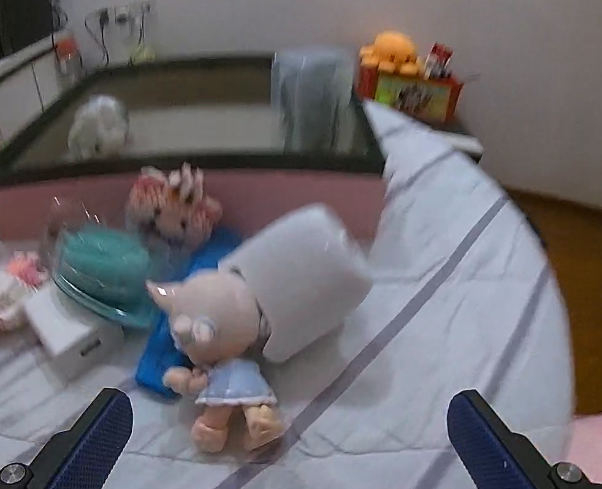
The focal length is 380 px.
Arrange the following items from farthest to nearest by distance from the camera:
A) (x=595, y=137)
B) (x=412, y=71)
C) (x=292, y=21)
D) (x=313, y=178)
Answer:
(x=595, y=137) > (x=292, y=21) > (x=412, y=71) > (x=313, y=178)

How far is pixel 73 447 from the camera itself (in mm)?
67

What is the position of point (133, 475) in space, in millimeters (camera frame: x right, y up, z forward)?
(-67, -91, 120)

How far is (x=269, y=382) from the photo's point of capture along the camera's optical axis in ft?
0.517

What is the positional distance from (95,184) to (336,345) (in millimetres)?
163

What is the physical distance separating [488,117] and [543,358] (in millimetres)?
1465

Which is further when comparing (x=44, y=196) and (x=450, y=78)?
(x=450, y=78)

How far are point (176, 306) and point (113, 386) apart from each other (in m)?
0.054

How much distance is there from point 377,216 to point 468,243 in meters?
0.070

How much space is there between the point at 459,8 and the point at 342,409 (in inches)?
55.98

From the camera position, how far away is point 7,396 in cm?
13.5

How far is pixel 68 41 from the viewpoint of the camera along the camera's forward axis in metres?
1.041

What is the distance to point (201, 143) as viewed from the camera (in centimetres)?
31.6

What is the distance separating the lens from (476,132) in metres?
1.402

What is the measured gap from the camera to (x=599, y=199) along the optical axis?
1545mm

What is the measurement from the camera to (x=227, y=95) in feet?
1.265

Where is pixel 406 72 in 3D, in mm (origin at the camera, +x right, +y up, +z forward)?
(326, 540, 1062)

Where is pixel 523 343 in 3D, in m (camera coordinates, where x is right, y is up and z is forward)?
(0.123, -0.051, 0.177)

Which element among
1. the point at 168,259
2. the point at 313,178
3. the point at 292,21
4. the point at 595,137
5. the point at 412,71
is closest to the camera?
the point at 168,259

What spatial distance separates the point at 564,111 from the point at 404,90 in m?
0.833

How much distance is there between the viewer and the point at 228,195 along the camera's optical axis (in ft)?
0.687

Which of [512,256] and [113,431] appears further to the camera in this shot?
[512,256]

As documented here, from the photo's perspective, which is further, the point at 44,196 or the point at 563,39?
the point at 563,39
